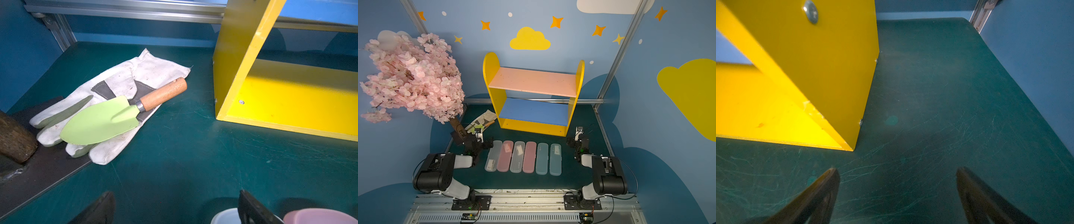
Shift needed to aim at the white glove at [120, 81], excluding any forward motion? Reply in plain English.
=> That's 10.4cm to the left and 4.5cm up.
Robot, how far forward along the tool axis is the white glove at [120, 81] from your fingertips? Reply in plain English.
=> Something like 17.6cm.
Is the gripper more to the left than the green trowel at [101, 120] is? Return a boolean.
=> false
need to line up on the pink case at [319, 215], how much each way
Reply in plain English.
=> That's 15.1cm to the right and 5.3cm down.
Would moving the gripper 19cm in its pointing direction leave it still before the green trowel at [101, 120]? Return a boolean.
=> false
